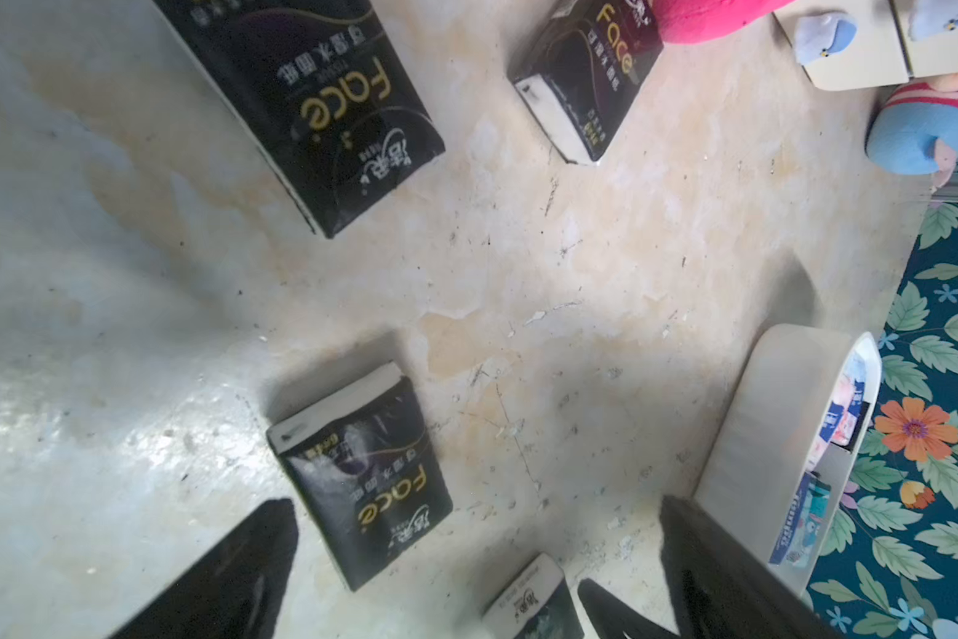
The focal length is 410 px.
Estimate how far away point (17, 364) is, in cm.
10.3
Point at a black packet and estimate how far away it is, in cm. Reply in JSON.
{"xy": [272, 18], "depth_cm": 10.0}
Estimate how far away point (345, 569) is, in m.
0.14
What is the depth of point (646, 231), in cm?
24.1
